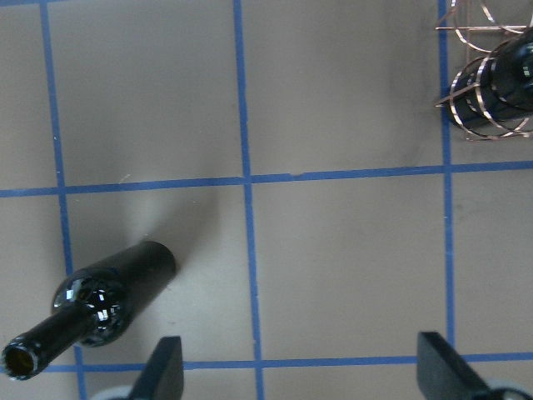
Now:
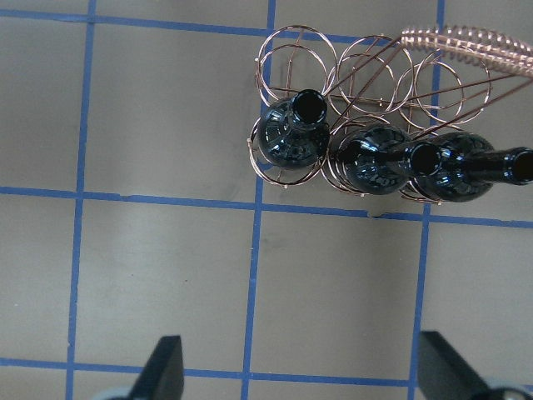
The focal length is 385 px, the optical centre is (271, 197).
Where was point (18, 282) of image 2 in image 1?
[194, 280]
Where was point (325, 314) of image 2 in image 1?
out of view
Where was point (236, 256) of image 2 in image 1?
[428, 227]
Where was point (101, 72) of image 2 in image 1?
[254, 41]
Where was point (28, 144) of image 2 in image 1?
[187, 132]
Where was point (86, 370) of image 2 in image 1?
[275, 367]
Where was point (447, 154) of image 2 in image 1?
out of view
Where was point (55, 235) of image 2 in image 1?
[226, 227]
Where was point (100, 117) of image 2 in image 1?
[259, 92]
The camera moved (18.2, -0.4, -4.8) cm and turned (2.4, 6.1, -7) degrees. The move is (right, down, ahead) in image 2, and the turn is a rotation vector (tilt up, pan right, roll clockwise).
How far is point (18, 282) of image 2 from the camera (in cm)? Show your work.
Same point in image 1: (194, 280)
Lens distortion: small
With the camera's turn undone = (194, 280) rotated by (-2.4, -6.1, 7) degrees = (138, 287)
Disparity in x = 138 - 18 = 120 px
Pixels from centre = 138 - 271 = -133 px
Depth = (focal length * move right - pixels from centre * move ahead) / disparity = (385 * 18.2 - (-133) * (-4.8)) / 120 = (7007 - 638.4) / 120 = 6368.6 / 120 = 53.1 cm
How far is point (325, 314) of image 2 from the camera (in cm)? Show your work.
Same point in image 1: out of view, so can't triangulate
Estimated depth ~ 54.3 cm
